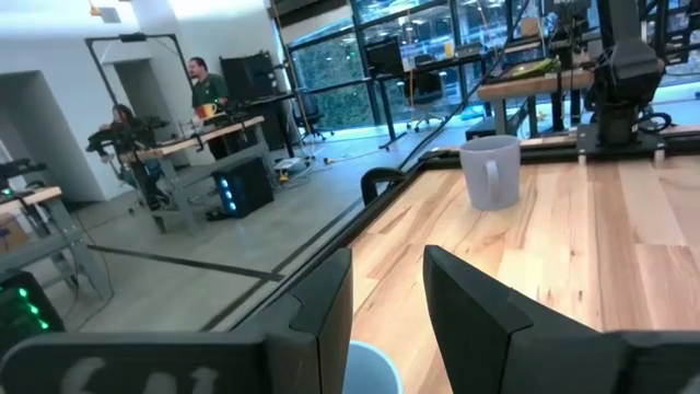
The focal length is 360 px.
[request] open gripper how much for the mug seen at (489, 154) (cm)? Roughly is fine. Digits only.
[reply] 8
[request] Where along the depth axis is the mug seen at (489, 154), counting from the camera (cm)? Roughly is fine. Digits only.
[reply] 53
